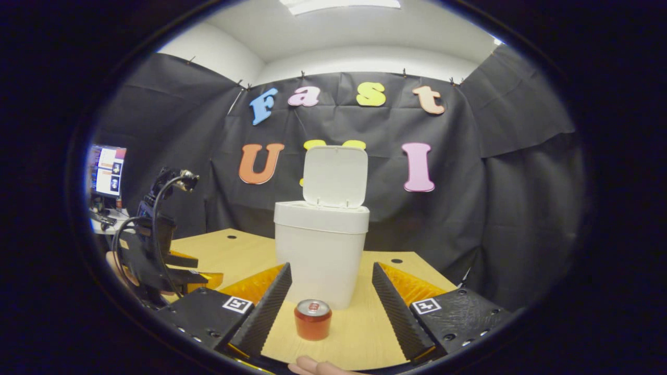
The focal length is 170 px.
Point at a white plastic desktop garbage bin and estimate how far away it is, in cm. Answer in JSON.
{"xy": [320, 222], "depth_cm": 30.8}
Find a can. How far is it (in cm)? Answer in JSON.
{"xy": [313, 313], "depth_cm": 21.4}
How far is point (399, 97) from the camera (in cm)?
84.6
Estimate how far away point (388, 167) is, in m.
0.827
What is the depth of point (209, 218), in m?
0.931
